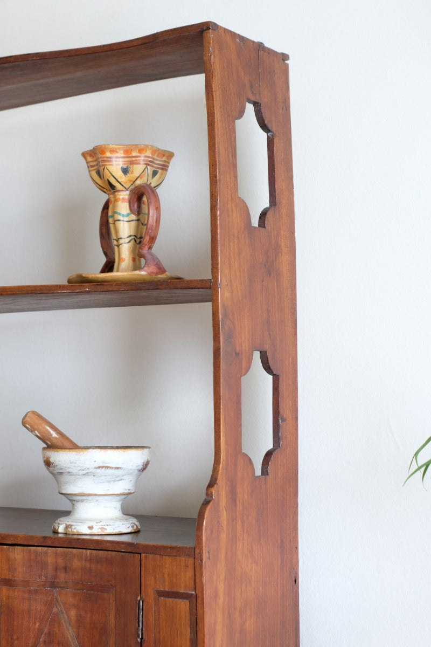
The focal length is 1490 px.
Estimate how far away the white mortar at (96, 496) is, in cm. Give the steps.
Edge pixels: (42, 458), (150, 458)
Real size ~ 16.2 cm
Size in the image = 150 - 42 = 108 px
Distance = focal length * real size / size in the image = 1490 * 16.2 / 108 = 223.5 cm
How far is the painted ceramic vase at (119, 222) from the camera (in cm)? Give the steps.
Edge pixels: (120, 145), (120, 281)
Real size ~ 20.9 cm
Size in the image = 281 - 145 = 136 px
Distance = focal length * real size / size in the image = 1490 * 20.9 / 136 = 229.0 cm
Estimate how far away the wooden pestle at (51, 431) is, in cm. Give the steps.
Edge pixels: (27, 412), (71, 449)
Real size ~ 8.9 cm
Size in the image = sqrt((71 - 27)**2 + (449 - 412)**2) = 57 px
Distance = focal length * real size / size in the image = 1490 * 8.9 / 57 = 232.6 cm
